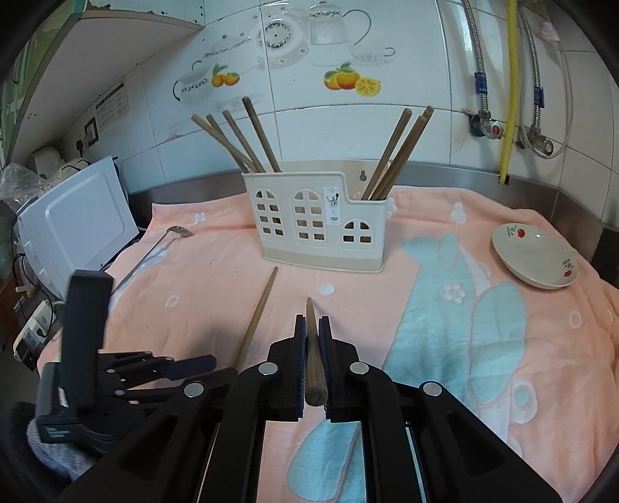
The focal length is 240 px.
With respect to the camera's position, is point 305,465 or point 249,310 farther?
point 249,310

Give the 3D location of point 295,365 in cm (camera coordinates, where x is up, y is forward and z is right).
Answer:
(-3.8, 8.2, -0.5)

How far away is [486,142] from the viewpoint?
12.44 inches

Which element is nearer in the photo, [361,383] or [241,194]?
[361,383]

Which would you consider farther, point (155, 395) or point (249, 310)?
point (249, 310)

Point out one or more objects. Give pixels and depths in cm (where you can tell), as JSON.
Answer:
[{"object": "cream utensil holder", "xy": [321, 228], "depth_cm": 30.4}, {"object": "chart-like sticker", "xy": [111, 105]}, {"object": "small printed label", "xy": [334, 207], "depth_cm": 28.0}]

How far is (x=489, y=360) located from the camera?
180 millimetres

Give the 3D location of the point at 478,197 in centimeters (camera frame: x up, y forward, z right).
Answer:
(12.4, 35.2, 32.0)

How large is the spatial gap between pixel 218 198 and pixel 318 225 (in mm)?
295

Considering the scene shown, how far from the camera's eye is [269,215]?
324 mm

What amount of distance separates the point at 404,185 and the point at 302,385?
0.405 m

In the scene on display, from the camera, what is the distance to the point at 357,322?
25.9cm

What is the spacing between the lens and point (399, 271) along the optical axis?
0.320 m

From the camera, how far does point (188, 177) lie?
0.494m

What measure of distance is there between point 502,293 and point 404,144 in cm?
24.5

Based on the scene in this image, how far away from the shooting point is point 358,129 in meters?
0.373

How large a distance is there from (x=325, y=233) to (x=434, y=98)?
0.320m

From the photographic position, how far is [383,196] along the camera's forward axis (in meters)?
0.258
